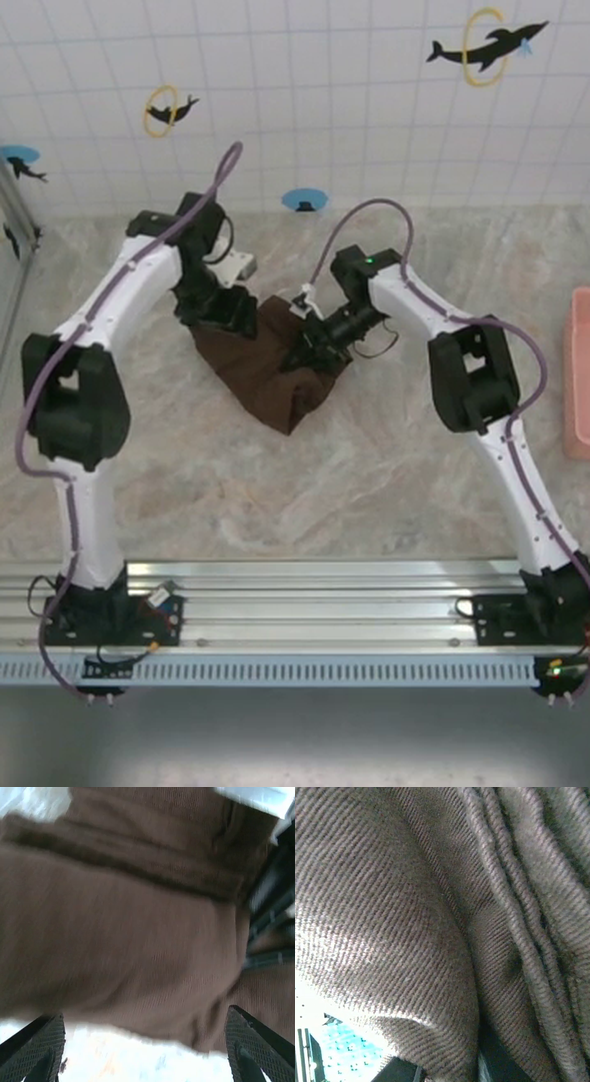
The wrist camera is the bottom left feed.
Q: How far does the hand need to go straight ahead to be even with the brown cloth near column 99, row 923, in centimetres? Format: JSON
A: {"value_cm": 4.4}
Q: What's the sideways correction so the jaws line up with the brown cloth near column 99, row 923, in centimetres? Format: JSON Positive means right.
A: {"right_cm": -2.4}
